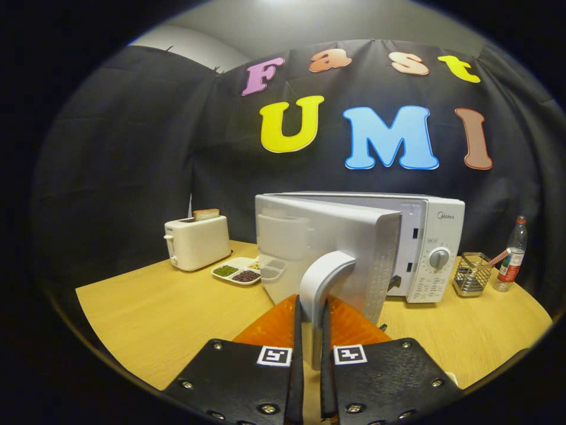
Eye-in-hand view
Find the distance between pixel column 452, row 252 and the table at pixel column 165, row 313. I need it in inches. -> 23.0
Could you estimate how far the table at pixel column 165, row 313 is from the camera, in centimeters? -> 30.7
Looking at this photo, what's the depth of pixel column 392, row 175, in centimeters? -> 57.1
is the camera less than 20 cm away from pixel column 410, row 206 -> No.
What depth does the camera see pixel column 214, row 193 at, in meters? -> 0.947
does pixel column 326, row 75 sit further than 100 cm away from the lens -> No.
